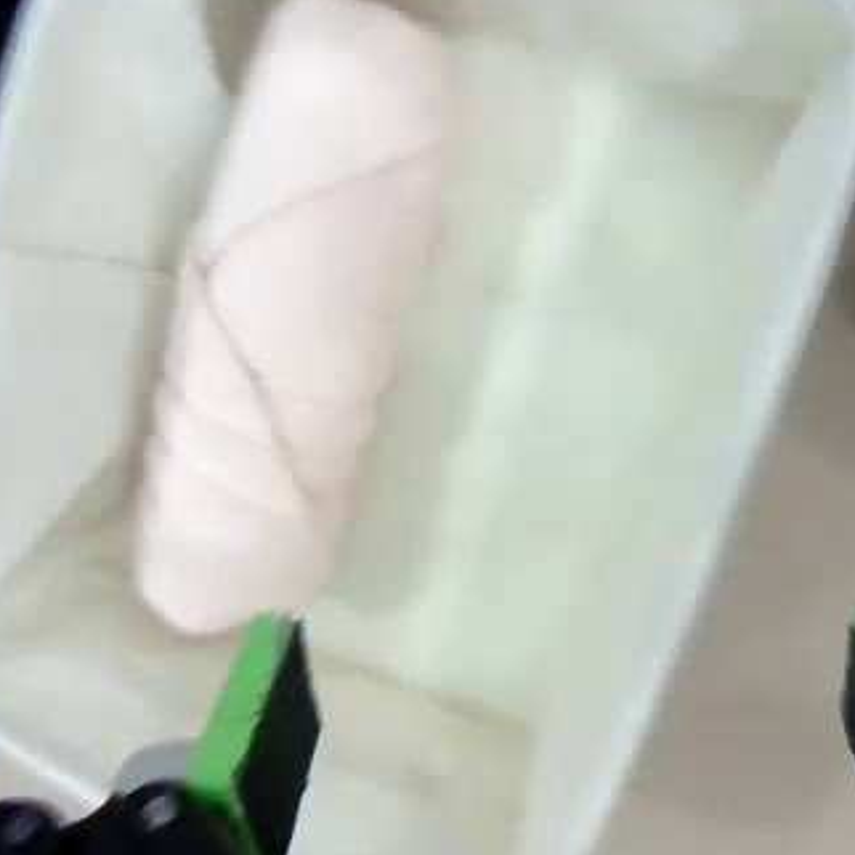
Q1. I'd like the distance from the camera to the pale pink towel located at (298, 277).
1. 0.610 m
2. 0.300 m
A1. 2. 0.300 m

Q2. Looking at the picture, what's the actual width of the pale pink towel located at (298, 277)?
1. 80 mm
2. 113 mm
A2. 1. 80 mm

